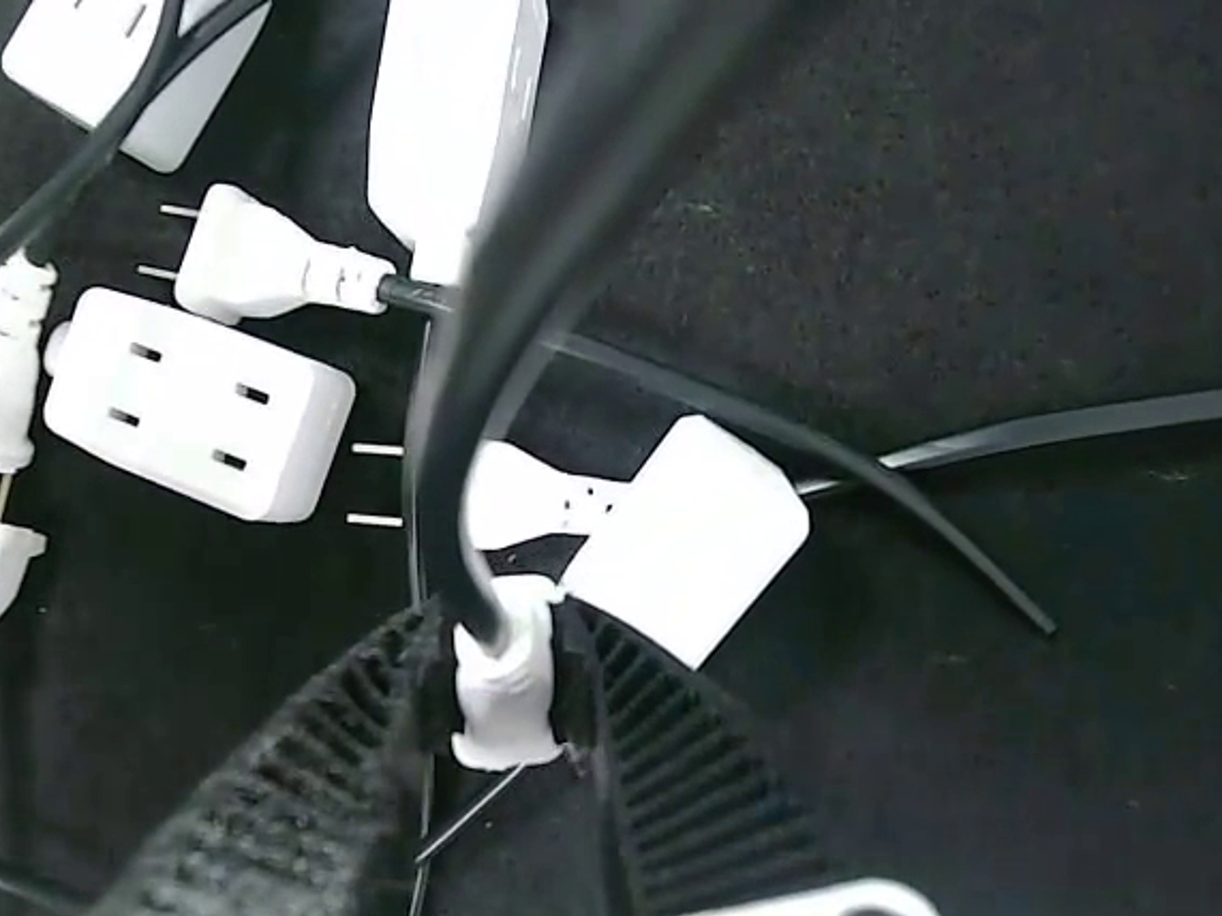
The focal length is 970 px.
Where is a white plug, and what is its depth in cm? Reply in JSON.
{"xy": [503, 690], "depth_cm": 12.1}
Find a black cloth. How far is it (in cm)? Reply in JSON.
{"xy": [1013, 257], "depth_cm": 16.5}
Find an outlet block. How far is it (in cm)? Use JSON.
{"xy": [202, 435], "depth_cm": 16.3}
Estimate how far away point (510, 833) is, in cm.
17.3
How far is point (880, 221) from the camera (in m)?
0.170
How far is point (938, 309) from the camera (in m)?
0.167
